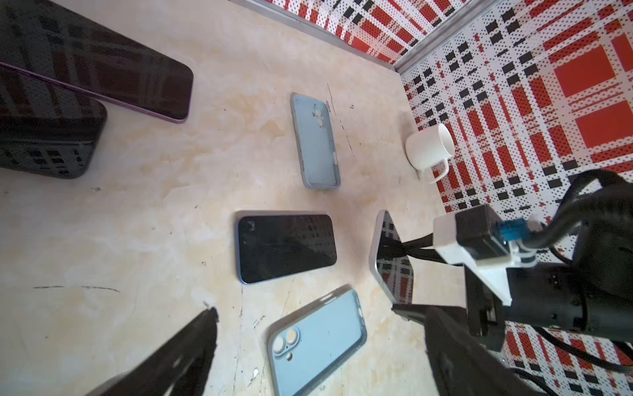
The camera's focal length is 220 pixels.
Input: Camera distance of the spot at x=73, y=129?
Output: 18.5 centimeters
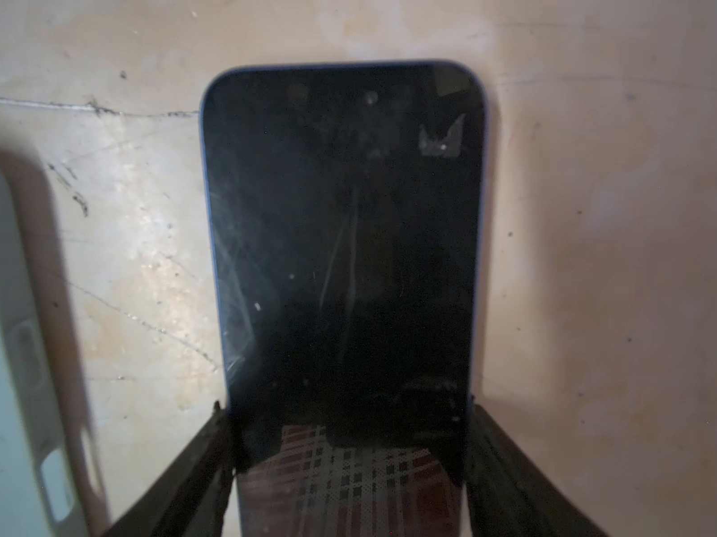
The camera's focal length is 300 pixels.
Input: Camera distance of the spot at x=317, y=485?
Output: 9.6 centimeters
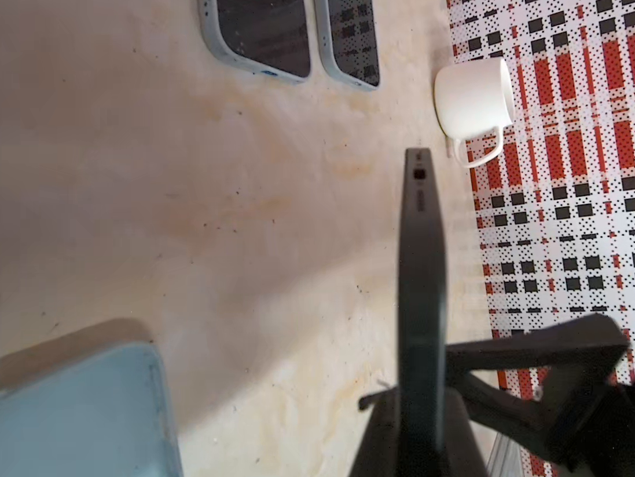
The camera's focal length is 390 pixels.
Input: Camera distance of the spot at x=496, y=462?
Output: 54.3 centimeters
